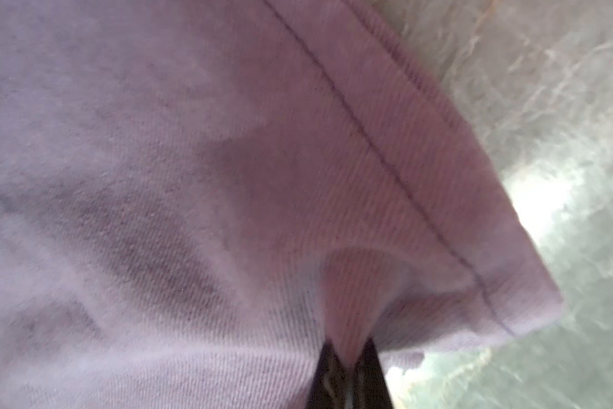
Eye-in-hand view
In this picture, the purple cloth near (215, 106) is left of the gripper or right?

Left

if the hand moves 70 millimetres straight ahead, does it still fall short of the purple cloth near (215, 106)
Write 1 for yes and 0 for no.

0

